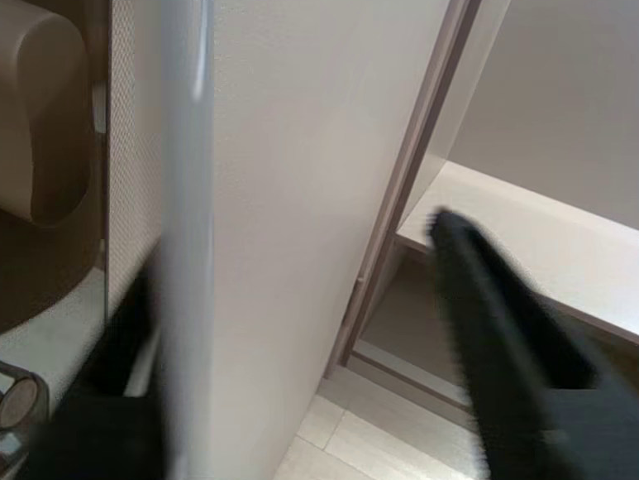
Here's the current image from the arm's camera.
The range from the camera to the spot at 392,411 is 1214 mm.
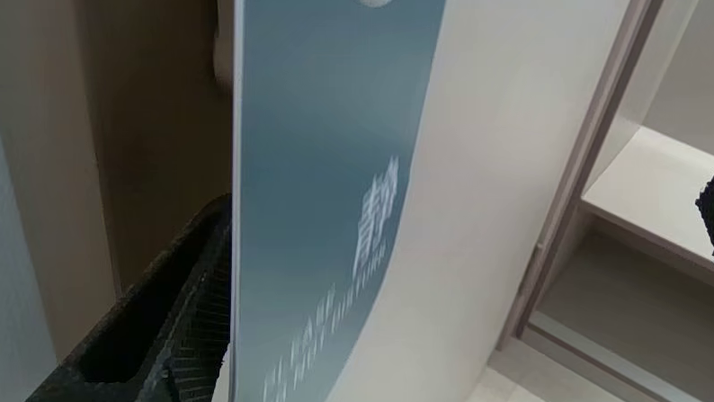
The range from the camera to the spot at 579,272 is 1355 mm.
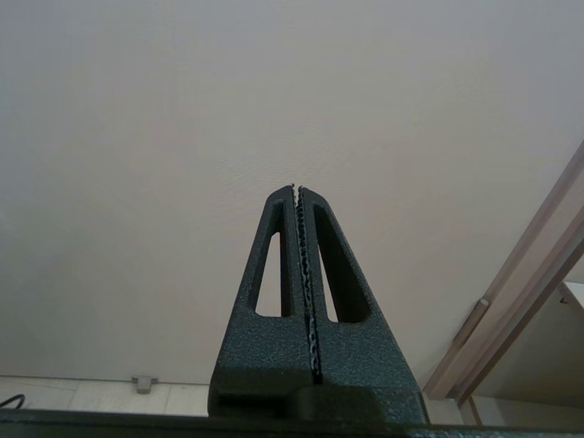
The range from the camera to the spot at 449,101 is 457 mm.
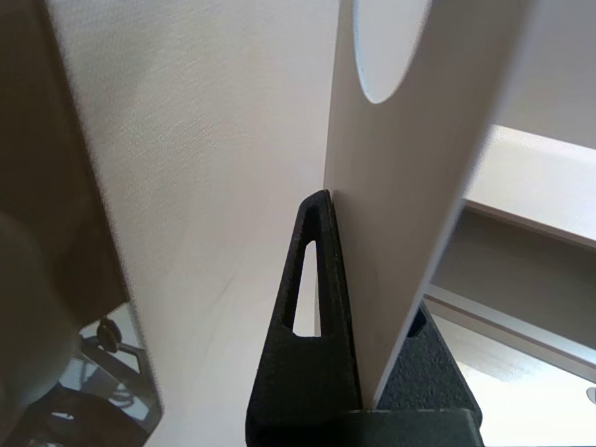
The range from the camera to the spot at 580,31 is 1065 mm.
